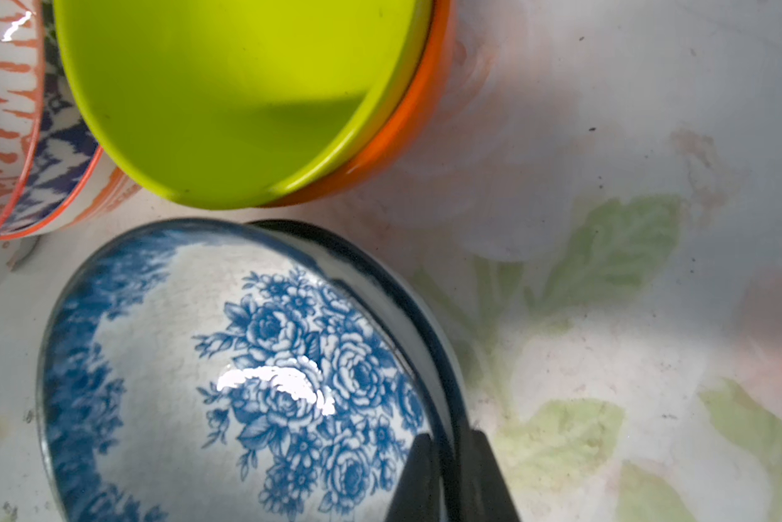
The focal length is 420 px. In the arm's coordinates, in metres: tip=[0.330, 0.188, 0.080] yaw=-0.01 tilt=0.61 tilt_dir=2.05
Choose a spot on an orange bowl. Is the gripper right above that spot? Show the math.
Orange bowl: pixel (406, 123)
Where the gripper would land: (497, 363)
Error right in the picture ≈ -0.013 m
Error up in the picture ≈ 0.071 m
Picture right, in the arm's axes = (cos(yaw), sin(yaw)) = (cos(-0.01), sin(-0.01)) = (1.000, -0.010)
Picture up, in the arm's axes = (-sin(yaw), cos(yaw)) = (0.010, 1.000)
Move = error right · picture right + error up · picture up = -0.013 · (1.000, -0.010) + 0.071 · (0.010, 1.000) = (-0.012, 0.071) m
New position = tip + move = (0.330, 0.188) + (-0.012, 0.071) = (0.318, 0.259) m
Length of the move = √((-0.012)² + 0.071²) = 0.072 m
Lined up (within 0.02 m)? 0.072 ≥ 0.02, so no
